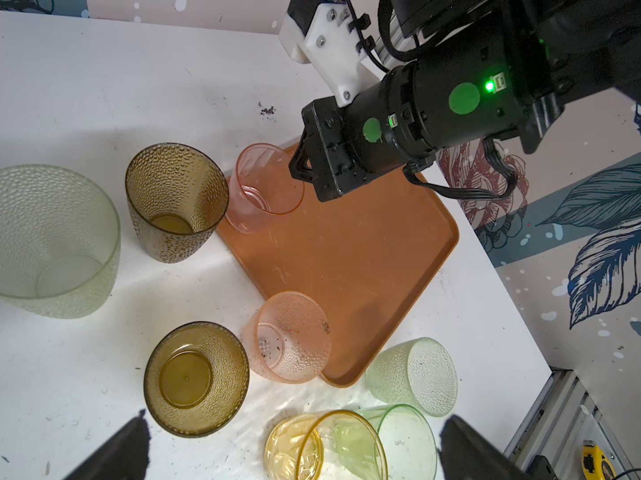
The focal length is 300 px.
**Question:** How far must the end effector move forward until its tips are level with the orange-brown tray located at x=354, y=267?
**Answer:** ~0.301 metres

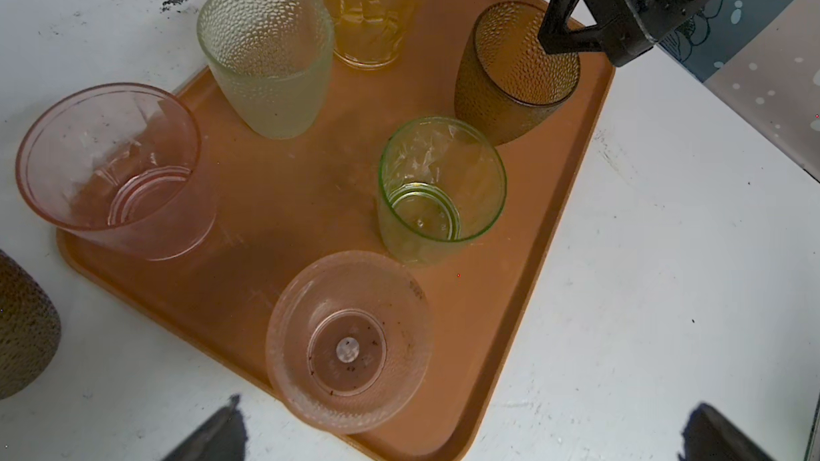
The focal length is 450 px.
**Question:** How far must the end effector move forward until its tips are level with the tray located at x=311, y=208?
**Answer:** ~0.200 metres

